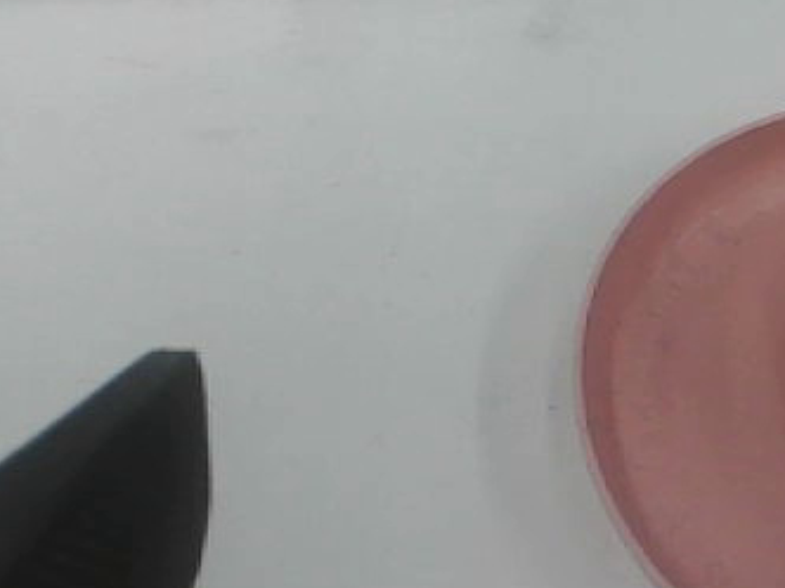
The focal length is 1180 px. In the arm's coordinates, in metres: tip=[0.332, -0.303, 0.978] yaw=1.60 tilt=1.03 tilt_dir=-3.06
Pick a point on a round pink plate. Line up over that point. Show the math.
Round pink plate: pixel (727, 407)
Where the gripper would land: below the picture
Offset right in the picture ≈ 0.041 m
Offset up in the picture ≈ 0.111 m
Picture right, in the arm's axes = (cos(yaw), sin(yaw)) = (cos(1.60), sin(1.60)) = (-0.029, 1.000)
Picture up, in the arm's axes = (-sin(yaw), cos(yaw)) = (-1.000, -0.029)
Move = offset right · picture right + offset up · picture up = 0.041 · (-0.029, 1.000) + 0.111 · (-1.000, -0.029) = (-0.112, 0.038) m
New position = tip + move = (0.332, -0.303) + (-0.112, 0.038) = (0.220, -0.265) m
Distance to move = √((-0.112)² + 0.038²) = 0.118 m
Already lined up (within 0.02 m)? 0.118 ≥ 0.02, so no
